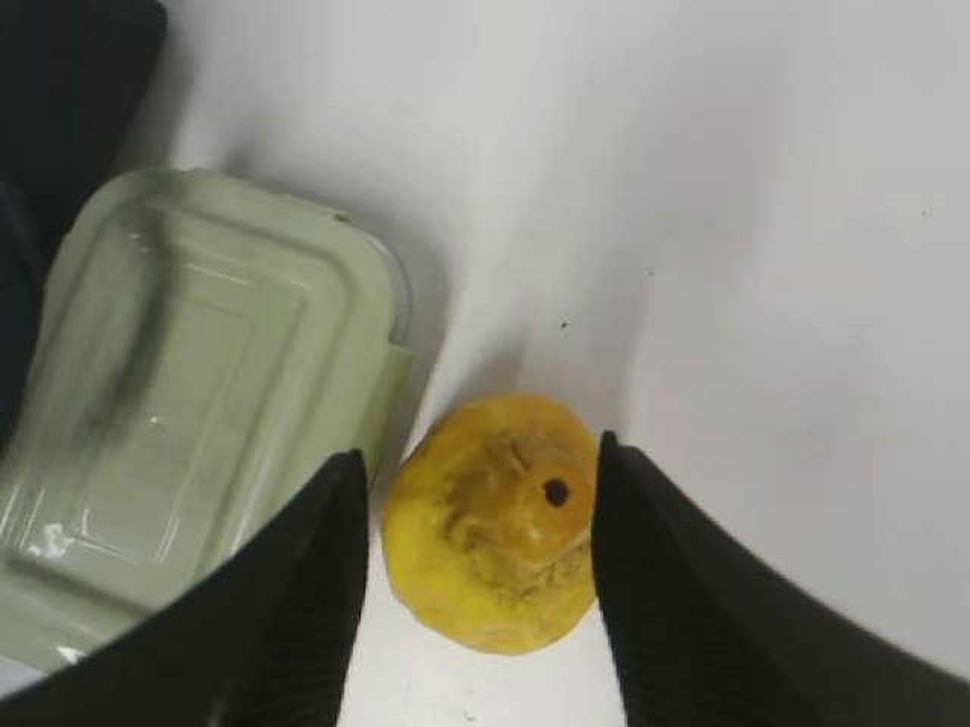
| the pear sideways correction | right by 0.3cm |
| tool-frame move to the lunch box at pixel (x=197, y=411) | left by 7.7cm; down by 3.1cm; forward by 8.3cm |
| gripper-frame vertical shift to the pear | down by 4.1cm |
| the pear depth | 17.8cm |
